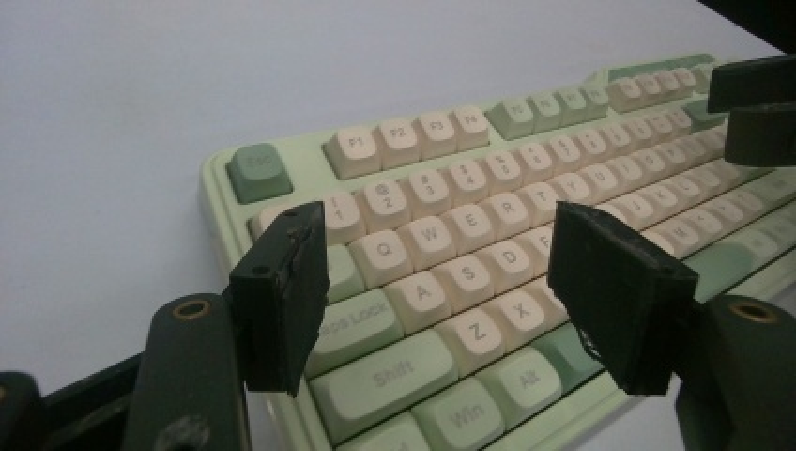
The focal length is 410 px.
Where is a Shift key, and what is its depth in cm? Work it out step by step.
Pixel: (374, 388)
Opposite edges: (321, 413), (447, 350)
Span in the image = √((447 − 321)² + (413 − 350)²) = 141 px
True span ≈ 3.9 cm
Distance = focal length × true span / span in the image = 410 × 3.9 / 141 = 11.3 cm
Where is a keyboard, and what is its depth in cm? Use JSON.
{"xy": [451, 367], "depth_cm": 11.8}
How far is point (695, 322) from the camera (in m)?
0.068
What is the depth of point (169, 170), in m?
0.182
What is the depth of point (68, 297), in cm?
14.0
